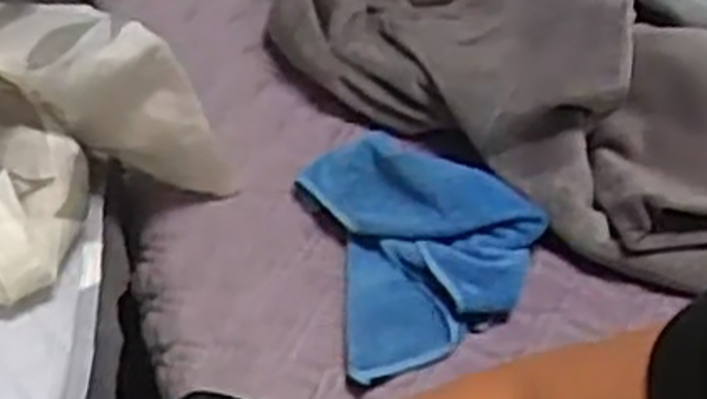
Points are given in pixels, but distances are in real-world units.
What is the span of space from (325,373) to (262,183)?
0.14 metres

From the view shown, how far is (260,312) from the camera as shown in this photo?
68.7cm

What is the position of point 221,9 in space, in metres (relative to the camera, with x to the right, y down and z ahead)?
(-0.101, -0.146, 0.894)

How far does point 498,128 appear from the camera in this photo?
70.7 cm

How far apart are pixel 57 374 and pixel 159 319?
4.19 inches

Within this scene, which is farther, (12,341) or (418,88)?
(418,88)

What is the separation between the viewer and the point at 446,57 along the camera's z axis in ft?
2.43

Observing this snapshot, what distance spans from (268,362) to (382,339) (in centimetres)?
6.6

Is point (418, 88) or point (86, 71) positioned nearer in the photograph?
point (86, 71)

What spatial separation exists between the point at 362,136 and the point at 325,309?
4.92 inches

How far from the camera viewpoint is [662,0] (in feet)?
2.64

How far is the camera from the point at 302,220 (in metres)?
0.72

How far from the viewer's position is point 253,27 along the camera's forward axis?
0.85 metres

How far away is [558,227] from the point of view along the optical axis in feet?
2.29

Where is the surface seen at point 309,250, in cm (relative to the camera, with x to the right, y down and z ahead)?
(-2.7, 3.1, 71.7)

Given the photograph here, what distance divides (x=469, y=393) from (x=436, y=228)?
26.0 centimetres

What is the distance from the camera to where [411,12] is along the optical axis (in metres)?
0.79

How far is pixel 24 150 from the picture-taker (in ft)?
2.22

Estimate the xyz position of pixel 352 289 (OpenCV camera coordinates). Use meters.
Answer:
(0.000, 0.051, 0.670)

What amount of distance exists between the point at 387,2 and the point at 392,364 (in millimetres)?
267

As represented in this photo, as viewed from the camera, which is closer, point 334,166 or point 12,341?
point 12,341
